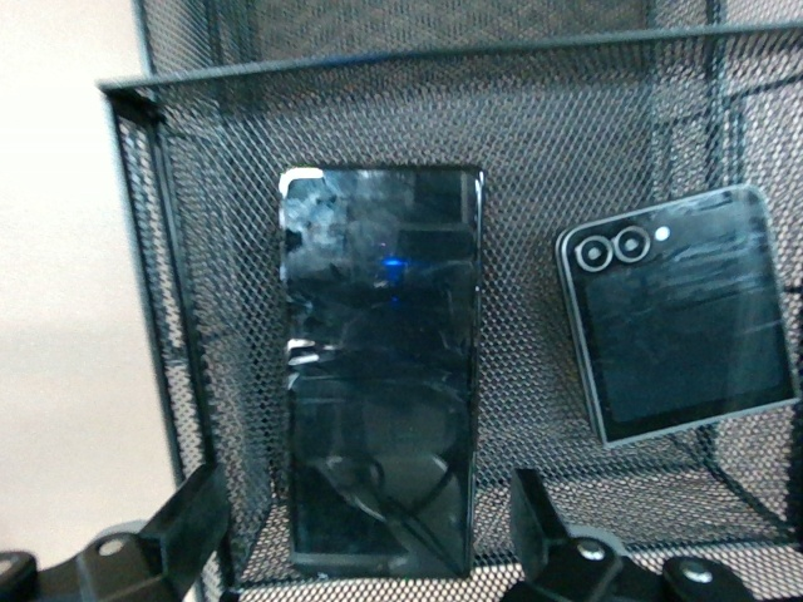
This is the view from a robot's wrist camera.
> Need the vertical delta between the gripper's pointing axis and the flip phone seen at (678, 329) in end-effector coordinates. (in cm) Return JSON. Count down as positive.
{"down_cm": -4.9}
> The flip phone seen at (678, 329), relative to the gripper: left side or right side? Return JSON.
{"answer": "right"}
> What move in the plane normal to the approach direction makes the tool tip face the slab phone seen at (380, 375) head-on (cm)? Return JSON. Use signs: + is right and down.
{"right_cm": 0.2, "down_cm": -3.2}
